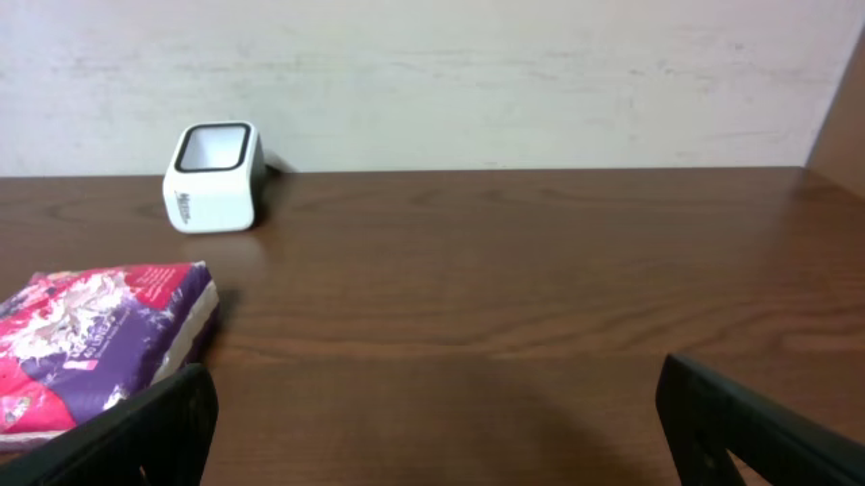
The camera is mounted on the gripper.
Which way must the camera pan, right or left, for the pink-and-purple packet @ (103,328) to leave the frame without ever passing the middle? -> Right
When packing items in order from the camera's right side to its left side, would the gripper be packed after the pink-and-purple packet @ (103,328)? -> No
